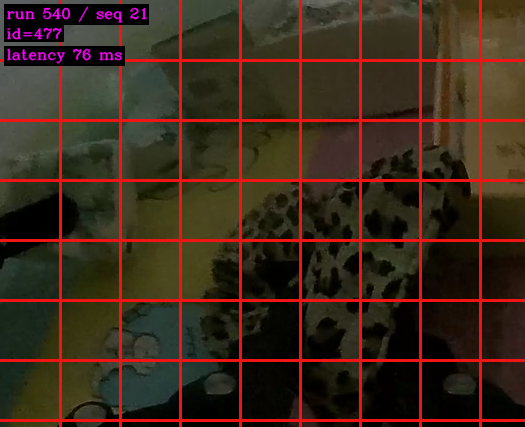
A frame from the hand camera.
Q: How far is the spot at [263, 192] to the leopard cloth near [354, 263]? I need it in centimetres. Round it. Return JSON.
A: {"value_cm": 11}
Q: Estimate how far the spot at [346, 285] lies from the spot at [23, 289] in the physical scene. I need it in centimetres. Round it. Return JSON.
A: {"value_cm": 24}
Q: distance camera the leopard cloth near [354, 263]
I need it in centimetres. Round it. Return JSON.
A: {"value_cm": 10}
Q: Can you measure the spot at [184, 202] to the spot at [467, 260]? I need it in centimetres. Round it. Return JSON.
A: {"value_cm": 15}
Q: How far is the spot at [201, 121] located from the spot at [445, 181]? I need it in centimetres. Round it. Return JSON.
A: {"value_cm": 19}
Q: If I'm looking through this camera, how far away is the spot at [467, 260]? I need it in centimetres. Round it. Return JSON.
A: {"value_cm": 13}
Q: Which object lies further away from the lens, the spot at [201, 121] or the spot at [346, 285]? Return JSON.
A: {"value": "spot at [201, 121]"}
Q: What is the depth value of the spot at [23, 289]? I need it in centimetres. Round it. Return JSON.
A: {"value_cm": 25}
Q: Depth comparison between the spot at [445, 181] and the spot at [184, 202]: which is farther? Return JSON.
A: {"value": "spot at [184, 202]"}
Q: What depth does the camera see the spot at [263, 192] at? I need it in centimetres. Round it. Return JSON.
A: {"value_cm": 20}
